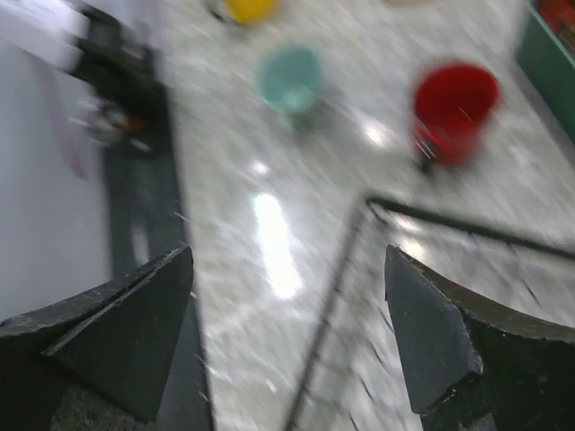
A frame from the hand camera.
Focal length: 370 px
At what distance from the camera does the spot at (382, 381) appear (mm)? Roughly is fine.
384
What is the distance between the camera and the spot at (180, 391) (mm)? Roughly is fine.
436
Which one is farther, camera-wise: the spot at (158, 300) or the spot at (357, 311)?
spot at (357, 311)
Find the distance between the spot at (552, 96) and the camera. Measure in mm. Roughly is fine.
393
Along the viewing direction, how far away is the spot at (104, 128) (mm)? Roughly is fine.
569
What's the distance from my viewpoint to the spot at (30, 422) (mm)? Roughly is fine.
68
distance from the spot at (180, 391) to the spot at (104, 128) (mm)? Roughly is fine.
395
